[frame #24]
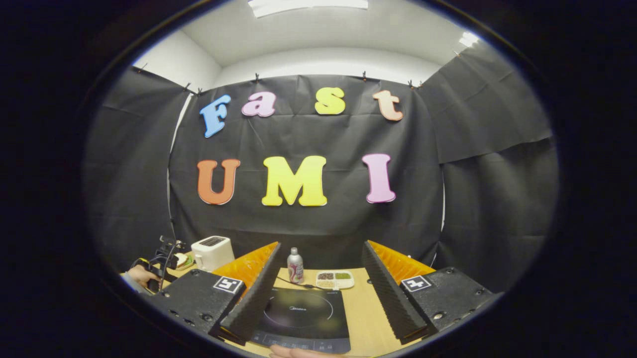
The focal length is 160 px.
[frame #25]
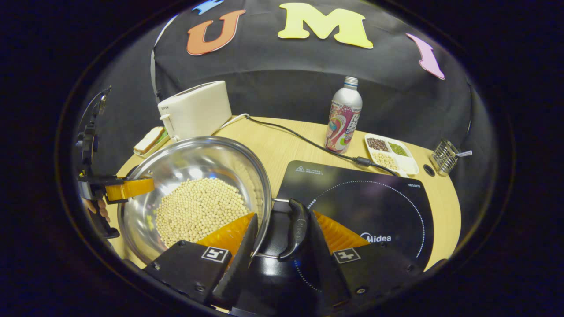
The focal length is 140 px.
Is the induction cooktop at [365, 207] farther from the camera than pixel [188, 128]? no
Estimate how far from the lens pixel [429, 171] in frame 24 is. The distance between the lens and pixel [429, 171] in frame 24 is 82 cm.
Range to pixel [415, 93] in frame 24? Seen from the camera, pixel [415, 93] in frame 24 lies at a depth of 90 cm.
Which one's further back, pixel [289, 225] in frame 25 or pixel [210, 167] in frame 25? Checking pixel [289, 225] in frame 25 against pixel [210, 167] in frame 25, the farther from the camera turns out to be pixel [210, 167] in frame 25.
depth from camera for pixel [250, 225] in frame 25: From the lens, pixel [250, 225] in frame 25 is about 11 cm away.
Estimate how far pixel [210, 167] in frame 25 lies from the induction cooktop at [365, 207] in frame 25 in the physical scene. The 3D distance between the induction cooktop at [365, 207] in frame 25 and pixel [210, 167] in frame 25 comes to 26 cm.
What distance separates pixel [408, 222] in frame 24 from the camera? Relative to the camera, pixel [408, 222] in frame 24 sits at a depth of 81 cm.
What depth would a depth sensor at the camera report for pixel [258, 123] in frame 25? The distance from the camera to pixel [258, 123] in frame 25 is 45 cm.
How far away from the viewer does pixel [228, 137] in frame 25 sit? The scene depth at pixel [228, 137] in frame 25 is 39 cm.
